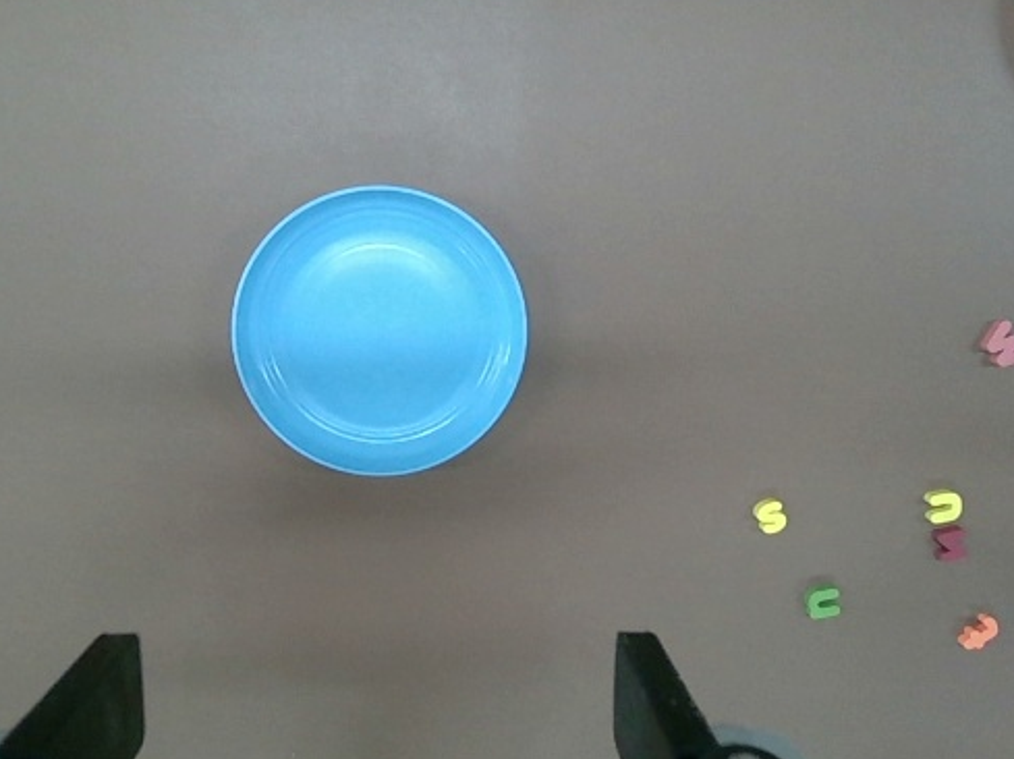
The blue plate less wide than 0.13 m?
nope
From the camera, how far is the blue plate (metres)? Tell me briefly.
Estimated at 0.561 m.
